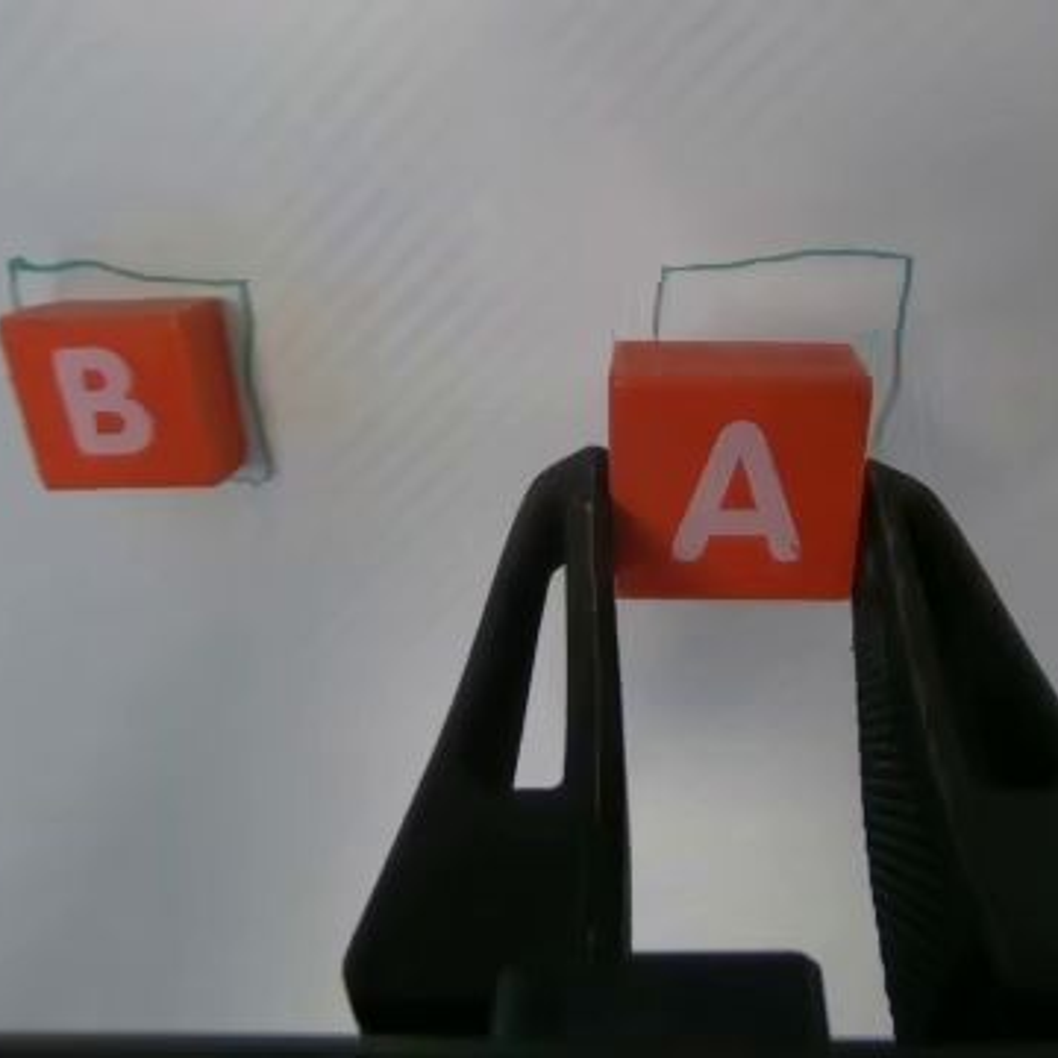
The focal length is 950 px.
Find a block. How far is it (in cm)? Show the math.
Location: (739, 465)
Edge pixels: (609, 470), (862, 470)
Apparent size = 862 - 609 = 253 px
Real size ≈ 3.0 cm
Distance = focal length * real size / apparent size = 950 * 3.0 / 253 = 11.3 cm
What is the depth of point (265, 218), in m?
0.154
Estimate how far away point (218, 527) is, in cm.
17.6
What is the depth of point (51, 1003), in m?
0.223
